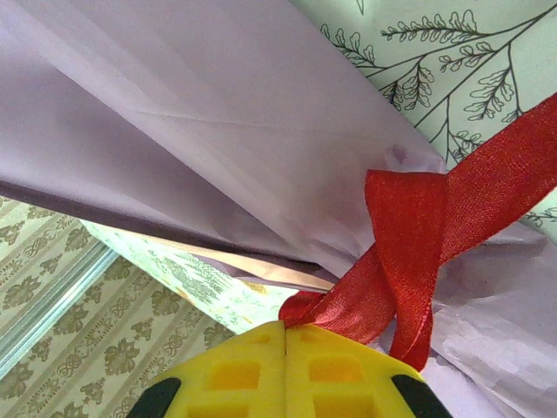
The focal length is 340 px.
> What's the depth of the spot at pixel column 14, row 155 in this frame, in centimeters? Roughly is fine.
11 centimeters
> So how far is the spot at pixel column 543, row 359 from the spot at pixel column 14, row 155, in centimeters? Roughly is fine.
17 centimeters
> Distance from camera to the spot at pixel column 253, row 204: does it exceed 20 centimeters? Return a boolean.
false
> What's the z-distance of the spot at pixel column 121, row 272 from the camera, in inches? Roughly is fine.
30 inches
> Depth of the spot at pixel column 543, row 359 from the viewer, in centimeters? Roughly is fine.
9 centimeters
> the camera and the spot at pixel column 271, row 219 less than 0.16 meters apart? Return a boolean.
true
